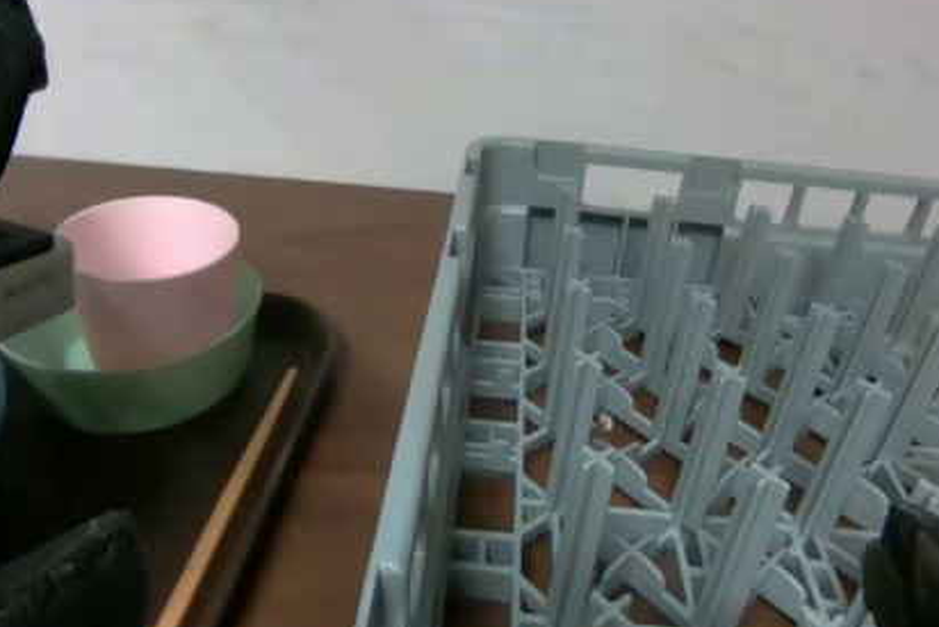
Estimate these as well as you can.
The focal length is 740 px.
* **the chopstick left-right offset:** Left: 11.1cm
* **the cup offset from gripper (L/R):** Left: 16.3cm
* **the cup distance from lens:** 34.9cm
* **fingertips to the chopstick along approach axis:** 13.3cm
